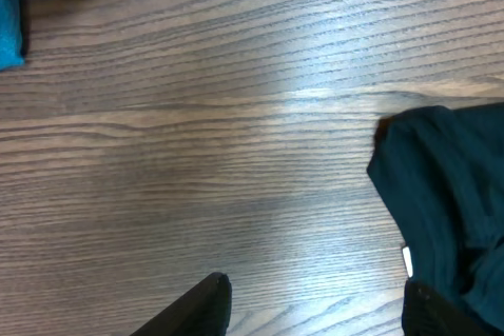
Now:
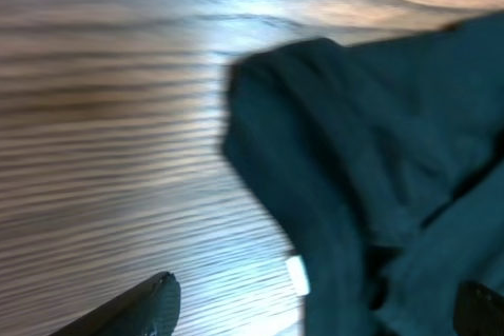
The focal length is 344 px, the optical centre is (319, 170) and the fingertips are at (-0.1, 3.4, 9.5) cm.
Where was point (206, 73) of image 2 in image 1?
[367, 124]
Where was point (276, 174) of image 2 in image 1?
[401, 190]
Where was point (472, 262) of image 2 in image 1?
out of view
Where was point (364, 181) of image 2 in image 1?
[460, 200]
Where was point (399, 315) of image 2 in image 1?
[481, 302]
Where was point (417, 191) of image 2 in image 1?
[500, 210]
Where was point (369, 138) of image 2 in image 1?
[467, 170]
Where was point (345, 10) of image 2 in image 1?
[455, 86]
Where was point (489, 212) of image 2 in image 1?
out of view
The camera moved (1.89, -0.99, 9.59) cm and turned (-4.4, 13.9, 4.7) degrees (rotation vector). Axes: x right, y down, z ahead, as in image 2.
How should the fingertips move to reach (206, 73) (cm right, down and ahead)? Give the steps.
Match in image 1: (367, 124)
Lens distortion: small
With the camera's turn undone = (367, 124) rotated by (4.4, -13.9, -4.7) degrees = (278, 96)
Disparity in x = 278 − 206 = 72 px
Pixels from centre = 278 − 319 = -41 px
Depth = (focal length × move right − pixels from centre × move ahead) / disparity = (344 × 1.89 − (-41) × 9.59) / 72 = (650.16 − (-393.19)) / 72 = 1043.35 / 72 = 14.5 cm
Right of the camera = (x − centre x) × depth / focal length = (206 − 319) × 14.5 / 344 = -4.8 cm
Down from the camera = (y − centre y) × depth / focal length = (73 − 170) × 14.5 / 344 = -4.1 cm
Offset = (right, down, depth) − fingertips = (-4.8, -4.1, 14.5) − (-0.1, 3.4, 9.5) = (-4.7, -7.5, 5.0) cm
Between the fingers? no
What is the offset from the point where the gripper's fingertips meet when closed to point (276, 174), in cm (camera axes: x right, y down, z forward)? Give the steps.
Match in image 1: (401, 190)
Lens distortion: small
With the camera's turn undone = (401, 190) rotated by (4.4, -13.9, -4.7) degrees = (316, 160)
Disparity in x = 316 − 276 = 40 px
Pixels from centre = 316 − 319 = -3 px
Depth = (focal length × move right − pixels from centre × move ahead) / disparity = (344 × 1.89 − (-3) × 9.59) / 40 = (650.16 − (-28.77)) / 40 = 678.93 / 40 = 17.0 cm
Right of the camera = (x − centre x) × depth / focal length = (276 − 319) × 17.0 / 344 = -2.1 cm
Down from the camera = (y − centre y) × depth / focal length = (174 − 170) × 17.0 / 344 = 0.2 cm
Offset = (right, down, depth) − fingertips = (-2.1, 0.2, 17.0) − (-0.1, 3.4, 9.5) = (-2.0, -3.2, 7.5) cm
Between the fingers? no
